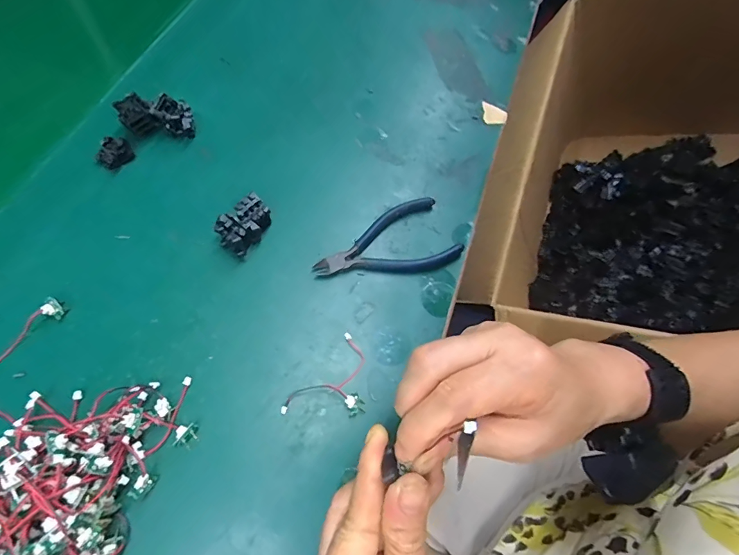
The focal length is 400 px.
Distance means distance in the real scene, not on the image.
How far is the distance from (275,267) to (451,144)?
0.21m

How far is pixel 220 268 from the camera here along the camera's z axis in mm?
306

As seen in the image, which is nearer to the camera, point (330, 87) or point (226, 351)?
point (226, 351)

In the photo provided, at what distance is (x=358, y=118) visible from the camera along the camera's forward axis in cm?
38.9

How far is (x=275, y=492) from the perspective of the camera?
0.833ft

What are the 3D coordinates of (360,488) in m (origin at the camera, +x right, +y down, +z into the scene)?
(-0.005, 0.103, 0.199)

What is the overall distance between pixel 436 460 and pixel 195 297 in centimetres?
20.1

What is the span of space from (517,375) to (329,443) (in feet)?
0.45

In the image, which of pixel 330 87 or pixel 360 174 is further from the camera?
pixel 330 87

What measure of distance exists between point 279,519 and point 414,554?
10.0 centimetres

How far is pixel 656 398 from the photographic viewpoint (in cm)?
25.8

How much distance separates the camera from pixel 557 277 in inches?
35.24

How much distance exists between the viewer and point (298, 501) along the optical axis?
0.25 metres

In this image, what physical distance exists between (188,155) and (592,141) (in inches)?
42.92

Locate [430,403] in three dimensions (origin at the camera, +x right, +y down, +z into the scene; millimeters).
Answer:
(29, 60, 192)

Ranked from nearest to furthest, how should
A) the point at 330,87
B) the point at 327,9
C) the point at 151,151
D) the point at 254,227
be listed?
the point at 254,227
the point at 151,151
the point at 330,87
the point at 327,9

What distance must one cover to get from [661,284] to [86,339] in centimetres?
97.0

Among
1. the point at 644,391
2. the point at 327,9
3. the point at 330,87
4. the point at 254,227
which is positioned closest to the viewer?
the point at 644,391

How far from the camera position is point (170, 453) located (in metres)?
0.25

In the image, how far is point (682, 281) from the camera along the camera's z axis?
2.805 feet

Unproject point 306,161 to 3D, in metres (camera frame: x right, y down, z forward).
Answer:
(-0.057, -0.104, 0.364)

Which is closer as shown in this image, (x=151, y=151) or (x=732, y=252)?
(x=151, y=151)

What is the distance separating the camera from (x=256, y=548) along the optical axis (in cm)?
24.0
